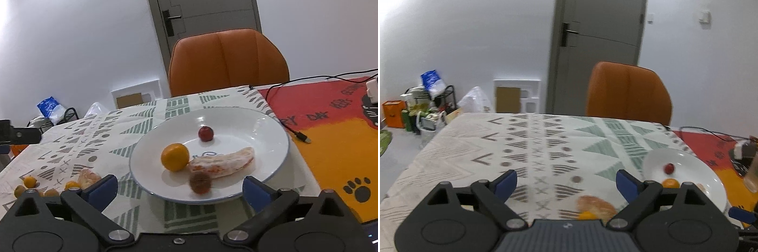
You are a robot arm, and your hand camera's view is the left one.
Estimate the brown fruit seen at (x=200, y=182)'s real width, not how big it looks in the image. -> 2.6 cm
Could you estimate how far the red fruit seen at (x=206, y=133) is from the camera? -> 31.3 cm
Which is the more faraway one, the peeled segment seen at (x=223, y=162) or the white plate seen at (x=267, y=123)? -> the white plate
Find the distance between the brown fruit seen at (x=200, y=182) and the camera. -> 21.9 cm
